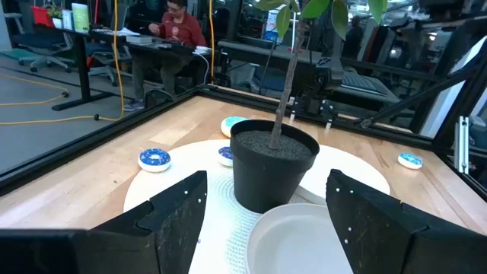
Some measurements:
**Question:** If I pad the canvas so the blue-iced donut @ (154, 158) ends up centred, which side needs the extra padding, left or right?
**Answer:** left

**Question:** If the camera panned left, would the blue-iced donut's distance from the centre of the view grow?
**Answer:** no

